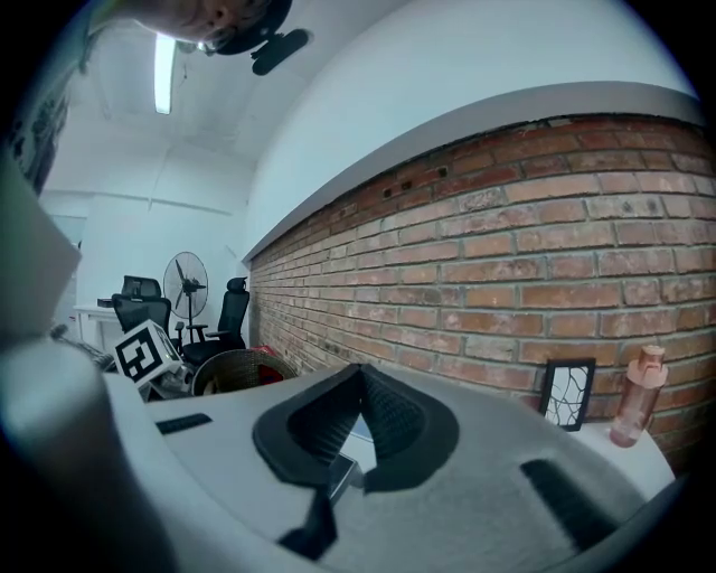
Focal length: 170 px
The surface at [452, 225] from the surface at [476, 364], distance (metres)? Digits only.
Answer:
0.339
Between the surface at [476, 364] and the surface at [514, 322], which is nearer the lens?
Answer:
surface at [514, 322]
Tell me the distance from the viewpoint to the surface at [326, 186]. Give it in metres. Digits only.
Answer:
0.584
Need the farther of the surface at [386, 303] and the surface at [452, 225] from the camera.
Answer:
surface at [386, 303]
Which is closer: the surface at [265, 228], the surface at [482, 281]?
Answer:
surface at [482, 281]
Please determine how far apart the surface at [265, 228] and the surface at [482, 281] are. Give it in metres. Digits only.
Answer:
1.327
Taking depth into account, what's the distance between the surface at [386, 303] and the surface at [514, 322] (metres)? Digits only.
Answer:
0.340
